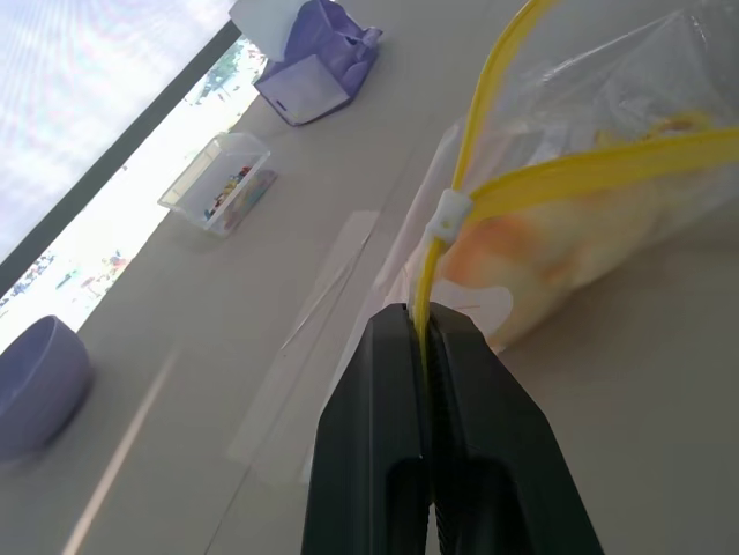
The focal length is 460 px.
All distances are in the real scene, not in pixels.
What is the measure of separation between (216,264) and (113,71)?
21.22 inches

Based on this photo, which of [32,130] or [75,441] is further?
[32,130]

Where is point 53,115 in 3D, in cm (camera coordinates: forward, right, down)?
(69.6, -49.1, -26.2)

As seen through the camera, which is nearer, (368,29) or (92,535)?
(92,535)

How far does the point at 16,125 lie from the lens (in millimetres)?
668

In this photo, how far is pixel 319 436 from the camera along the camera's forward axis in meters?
0.07

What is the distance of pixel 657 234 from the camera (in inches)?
6.39

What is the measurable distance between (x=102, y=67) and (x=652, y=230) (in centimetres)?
85.0

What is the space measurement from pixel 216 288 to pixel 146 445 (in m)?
0.14

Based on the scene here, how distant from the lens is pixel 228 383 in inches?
11.59

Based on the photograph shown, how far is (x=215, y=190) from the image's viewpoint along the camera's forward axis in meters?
0.49

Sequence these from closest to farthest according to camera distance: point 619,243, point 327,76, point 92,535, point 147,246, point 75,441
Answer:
point 619,243 → point 92,535 → point 75,441 → point 327,76 → point 147,246

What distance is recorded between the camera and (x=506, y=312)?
167mm

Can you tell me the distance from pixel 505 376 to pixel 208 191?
0.48 meters

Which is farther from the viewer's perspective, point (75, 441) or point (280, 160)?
point (280, 160)

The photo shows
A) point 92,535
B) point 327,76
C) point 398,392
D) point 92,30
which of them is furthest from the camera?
point 92,30

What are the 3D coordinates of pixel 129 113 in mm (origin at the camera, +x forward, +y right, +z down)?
(768, -409, -290)

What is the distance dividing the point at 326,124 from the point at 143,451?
0.34 meters

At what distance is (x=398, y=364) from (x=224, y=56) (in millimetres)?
968

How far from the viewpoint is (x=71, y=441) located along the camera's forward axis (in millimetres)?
384

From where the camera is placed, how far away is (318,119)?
49.3 centimetres

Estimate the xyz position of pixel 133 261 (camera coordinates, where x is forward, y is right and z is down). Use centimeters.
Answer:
(58.3, -30.4, -2.7)

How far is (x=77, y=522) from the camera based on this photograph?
0.30m
